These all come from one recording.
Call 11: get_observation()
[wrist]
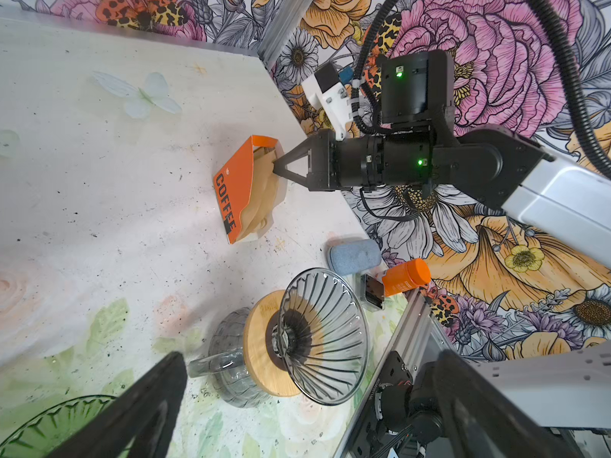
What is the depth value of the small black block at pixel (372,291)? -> ~52.7 centimetres
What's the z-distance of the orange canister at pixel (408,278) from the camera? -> ~52.7 centimetres
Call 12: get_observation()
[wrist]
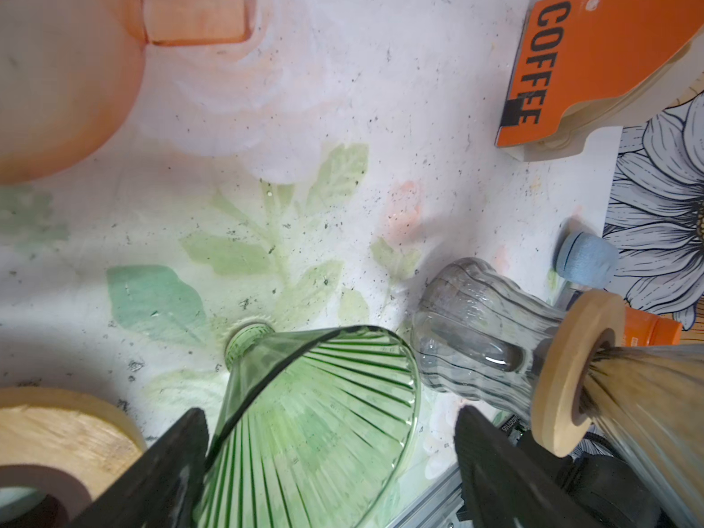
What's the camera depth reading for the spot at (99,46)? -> ~10.5 centimetres
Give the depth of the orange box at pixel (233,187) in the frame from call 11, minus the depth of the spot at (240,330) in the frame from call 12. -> 22.3 centimetres
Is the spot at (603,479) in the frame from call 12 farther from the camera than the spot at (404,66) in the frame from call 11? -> yes
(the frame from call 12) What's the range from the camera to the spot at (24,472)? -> ~9.9 centimetres
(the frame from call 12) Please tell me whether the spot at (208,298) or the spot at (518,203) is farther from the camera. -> the spot at (518,203)
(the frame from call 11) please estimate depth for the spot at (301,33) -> ~64.5 centimetres
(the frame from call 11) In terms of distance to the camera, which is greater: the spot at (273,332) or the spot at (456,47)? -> the spot at (456,47)
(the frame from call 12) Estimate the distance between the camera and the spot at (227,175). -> ~14.3 centimetres
